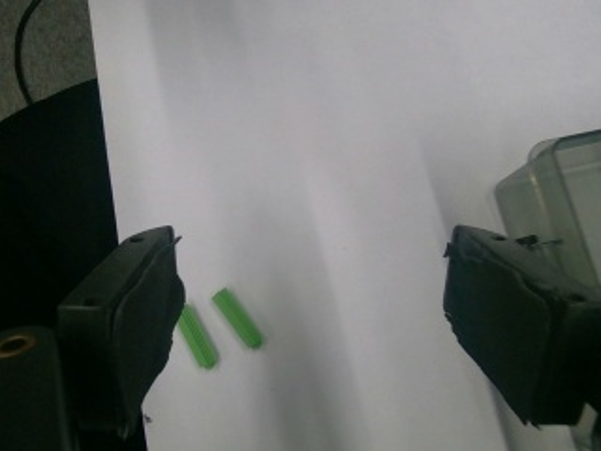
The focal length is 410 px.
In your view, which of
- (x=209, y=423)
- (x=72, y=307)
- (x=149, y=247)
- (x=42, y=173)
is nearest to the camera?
(x=72, y=307)

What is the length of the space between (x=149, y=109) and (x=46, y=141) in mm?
166

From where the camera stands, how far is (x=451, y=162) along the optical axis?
6.65 inches

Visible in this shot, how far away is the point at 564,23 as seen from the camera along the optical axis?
0.181 meters

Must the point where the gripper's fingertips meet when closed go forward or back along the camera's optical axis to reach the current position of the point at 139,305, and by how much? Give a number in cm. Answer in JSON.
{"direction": "back", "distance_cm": 3.9}

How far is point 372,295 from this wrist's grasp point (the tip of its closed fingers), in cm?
5.7

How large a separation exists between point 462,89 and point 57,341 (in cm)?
17.2

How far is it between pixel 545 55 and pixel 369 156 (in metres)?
0.088

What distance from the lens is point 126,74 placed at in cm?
17.6

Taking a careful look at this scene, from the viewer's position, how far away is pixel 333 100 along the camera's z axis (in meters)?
0.174

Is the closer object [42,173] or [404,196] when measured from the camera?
[404,196]

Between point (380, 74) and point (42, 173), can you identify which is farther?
point (42, 173)

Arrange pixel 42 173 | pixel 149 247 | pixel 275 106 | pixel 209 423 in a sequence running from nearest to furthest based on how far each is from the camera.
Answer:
pixel 149 247 → pixel 209 423 → pixel 275 106 → pixel 42 173

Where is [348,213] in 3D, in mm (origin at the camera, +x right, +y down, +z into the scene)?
(19, -5, 165)

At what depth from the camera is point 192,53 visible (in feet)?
0.584

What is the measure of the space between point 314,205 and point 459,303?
88mm

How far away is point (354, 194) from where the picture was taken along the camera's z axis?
6.55 inches

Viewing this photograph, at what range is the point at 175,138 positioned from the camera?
0.171m

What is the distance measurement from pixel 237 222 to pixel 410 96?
0.090 meters

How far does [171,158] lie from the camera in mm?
169

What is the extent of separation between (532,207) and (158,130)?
0.476 feet

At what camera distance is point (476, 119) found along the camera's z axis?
172mm

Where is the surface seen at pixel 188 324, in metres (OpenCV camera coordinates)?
(-0.043, 0.038, 0.154)

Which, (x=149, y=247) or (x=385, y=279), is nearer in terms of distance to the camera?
(x=149, y=247)

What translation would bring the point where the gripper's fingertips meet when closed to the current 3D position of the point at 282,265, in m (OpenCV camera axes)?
(-0.010, 0.009, 0.048)

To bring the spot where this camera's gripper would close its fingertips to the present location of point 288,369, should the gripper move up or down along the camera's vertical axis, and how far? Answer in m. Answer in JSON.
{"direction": "down", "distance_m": 0.048}

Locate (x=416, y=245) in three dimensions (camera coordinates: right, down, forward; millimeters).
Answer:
(45, 8, 163)
